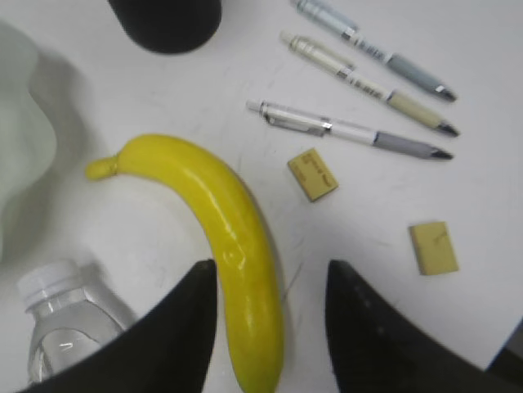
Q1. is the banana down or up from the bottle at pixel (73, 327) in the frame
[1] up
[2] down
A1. 1

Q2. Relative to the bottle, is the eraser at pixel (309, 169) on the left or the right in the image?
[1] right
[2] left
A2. 1

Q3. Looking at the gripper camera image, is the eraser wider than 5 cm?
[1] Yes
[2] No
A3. 2

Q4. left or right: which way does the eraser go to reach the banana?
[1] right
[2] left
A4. 2

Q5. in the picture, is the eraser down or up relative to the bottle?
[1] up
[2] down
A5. 1

